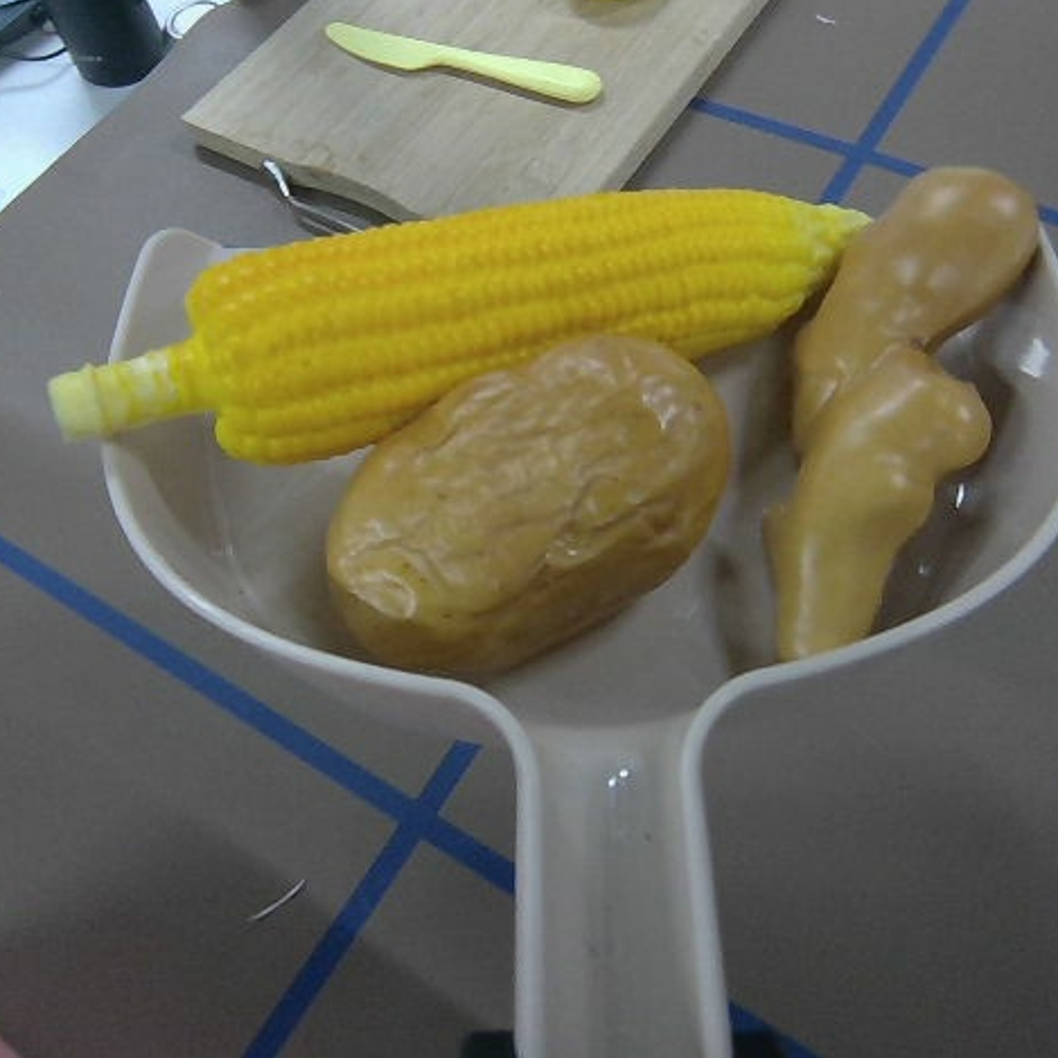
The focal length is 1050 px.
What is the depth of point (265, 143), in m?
0.56
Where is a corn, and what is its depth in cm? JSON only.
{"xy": [328, 339], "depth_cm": 17.9}
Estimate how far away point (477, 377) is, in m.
0.19
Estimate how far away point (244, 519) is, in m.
0.20
